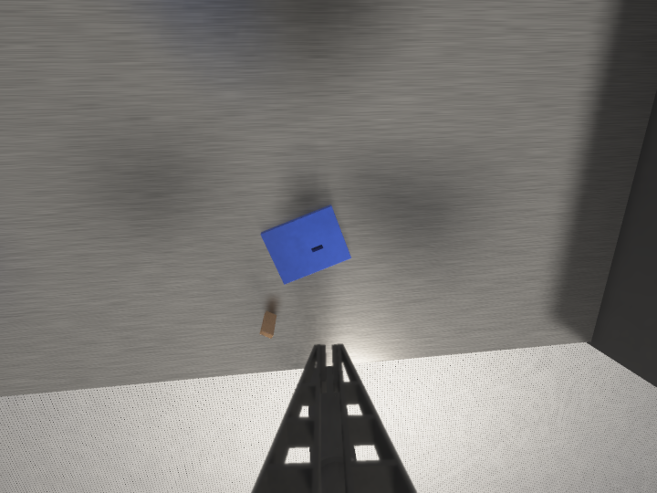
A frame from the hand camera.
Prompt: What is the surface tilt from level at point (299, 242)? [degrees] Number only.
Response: 0

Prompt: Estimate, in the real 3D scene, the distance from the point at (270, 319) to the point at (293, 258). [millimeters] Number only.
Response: 100

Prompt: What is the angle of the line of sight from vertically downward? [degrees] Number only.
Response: 17

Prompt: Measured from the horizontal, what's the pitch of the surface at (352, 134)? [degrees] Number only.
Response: 0

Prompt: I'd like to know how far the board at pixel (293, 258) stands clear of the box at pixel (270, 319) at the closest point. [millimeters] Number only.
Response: 56

